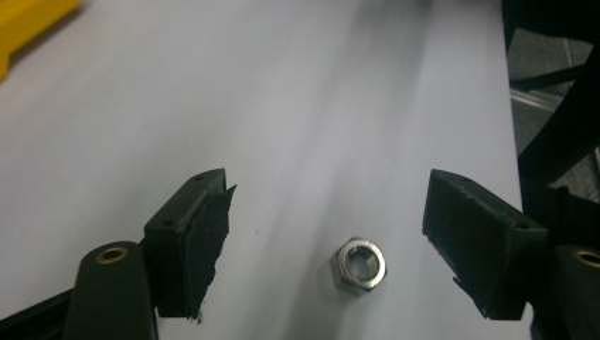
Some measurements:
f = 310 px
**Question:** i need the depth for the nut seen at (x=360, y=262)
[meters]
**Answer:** 0.13 m

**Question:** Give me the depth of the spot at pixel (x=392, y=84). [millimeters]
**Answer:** 204 mm

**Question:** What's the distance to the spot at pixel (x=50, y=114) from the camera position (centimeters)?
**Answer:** 16 cm

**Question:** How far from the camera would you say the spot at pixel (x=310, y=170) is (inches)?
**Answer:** 6 in

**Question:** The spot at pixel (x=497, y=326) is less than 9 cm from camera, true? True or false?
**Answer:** false

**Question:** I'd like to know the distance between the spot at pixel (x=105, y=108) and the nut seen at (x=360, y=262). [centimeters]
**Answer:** 15 cm

